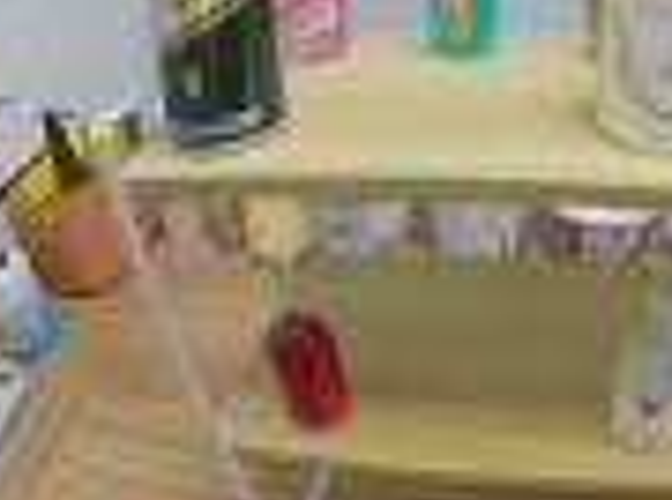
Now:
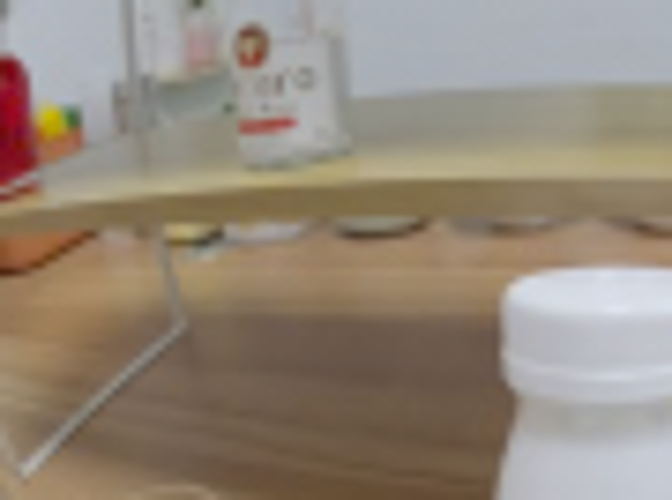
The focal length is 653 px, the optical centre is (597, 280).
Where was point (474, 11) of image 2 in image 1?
out of view
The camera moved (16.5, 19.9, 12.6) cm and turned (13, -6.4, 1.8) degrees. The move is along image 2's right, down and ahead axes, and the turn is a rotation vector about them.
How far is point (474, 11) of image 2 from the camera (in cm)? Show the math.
In image 1: out of view, so can't triangulate
Depth ≈ 188.5 cm
